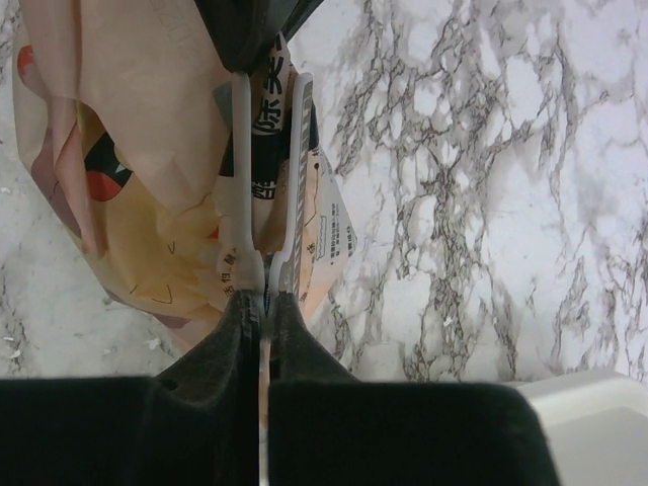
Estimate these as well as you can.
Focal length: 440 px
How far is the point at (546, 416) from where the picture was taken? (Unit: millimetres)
I'd estimate 284 mm.
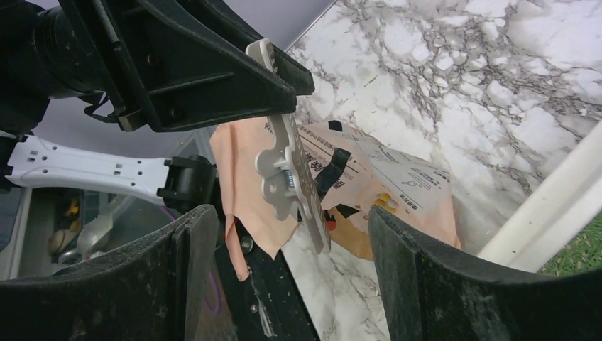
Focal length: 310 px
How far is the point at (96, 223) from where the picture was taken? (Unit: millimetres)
I'd estimate 801 mm.
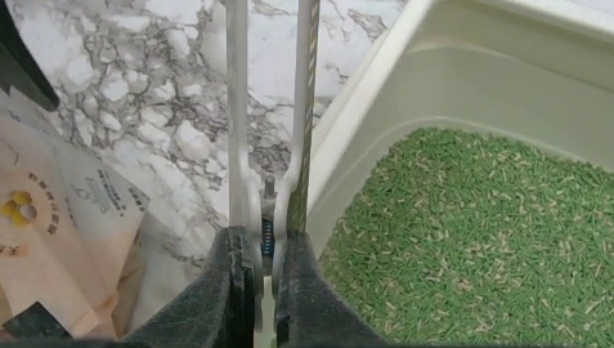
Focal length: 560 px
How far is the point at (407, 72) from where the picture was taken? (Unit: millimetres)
I'd estimate 351 mm.
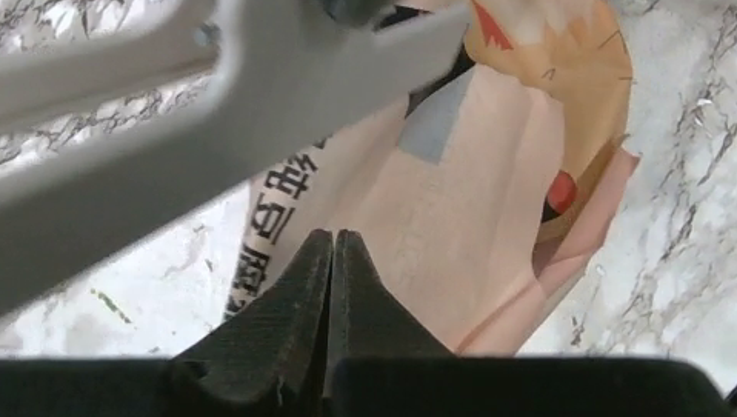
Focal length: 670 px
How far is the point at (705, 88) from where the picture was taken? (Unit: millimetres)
I'd estimate 315 mm.
